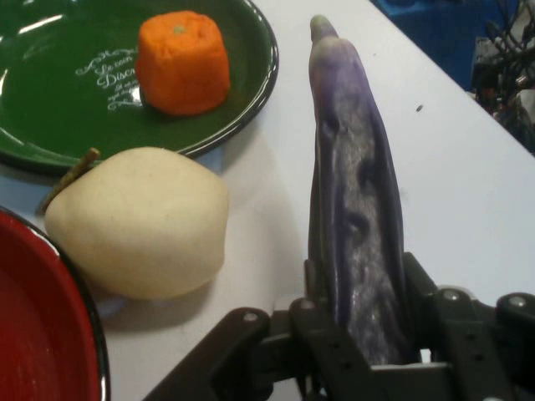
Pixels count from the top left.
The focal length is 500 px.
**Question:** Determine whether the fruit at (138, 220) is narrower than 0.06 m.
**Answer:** nope

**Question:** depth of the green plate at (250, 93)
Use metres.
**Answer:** 0.341 m

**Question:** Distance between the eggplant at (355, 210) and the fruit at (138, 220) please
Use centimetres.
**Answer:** 10.3 cm

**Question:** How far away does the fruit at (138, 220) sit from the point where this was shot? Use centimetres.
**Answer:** 22.8 cm

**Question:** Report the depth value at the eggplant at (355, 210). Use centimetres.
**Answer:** 17.5 cm

